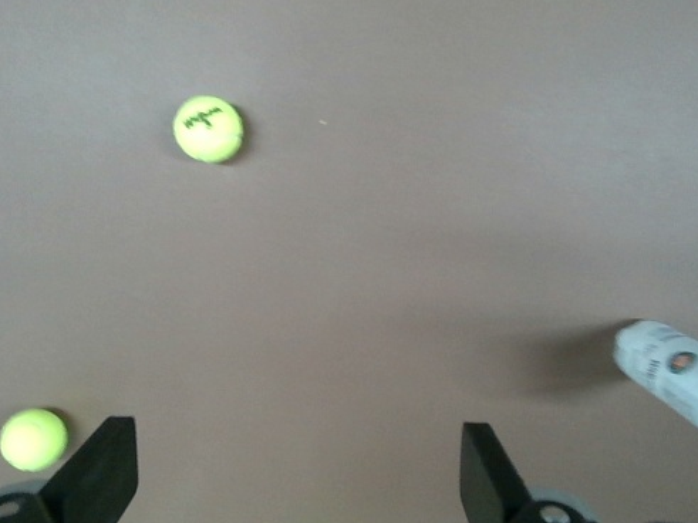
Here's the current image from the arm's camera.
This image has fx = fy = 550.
[request] From the camera's point of view, is pixel (172, 252) more than 100 cm away?
[reply] nope
[request] Camera-to-pixel (71, 444) range? [centimeters] Tell me briefly.
[reply] About 67.3 cm.
[request] Estimate, in the real 3D scene, the distance from pixel (523, 127) to pixel (552, 158). [centimeters] Answer in a sentence.
[reply] It comes to 4.9 cm.
[request] Could you estimate how far pixel (583, 232) is from the camera? [centimeters] Tell me briefly.
[reply] Roughly 64.3 cm.
[request] Quick one: depth of pixel (374, 218)? [centimeters] Tell me briefly.
[reply] 63.2 cm or so.
